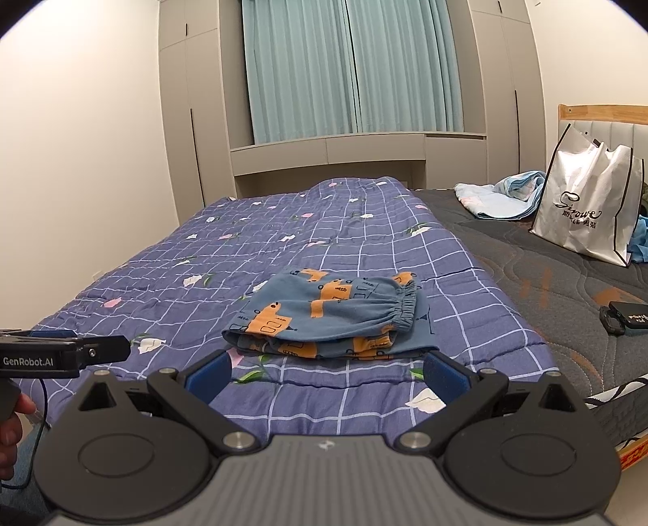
The dark grey mattress near (546, 275) — depth?
[A] 50cm
[B] 400cm
[C] 100cm
[D] 200cm
Answer: A
Say whether point (275, 134) sits closer to the lens than the light blue crumpled cloth near (497, 195) does.
[A] No
[B] Yes
Answer: A
How far does the camera sit from point (195, 69)?
[A] 252cm
[B] 165cm
[C] 384cm
[D] 108cm
Answer: B
Tell me which of the pants near (327, 318) and point (287, 387) is more distant from the lens.
[A] the pants near (327, 318)
[B] point (287, 387)
Answer: A
Point (545, 160): less than 300cm from camera?
[A] No
[B] Yes
Answer: B
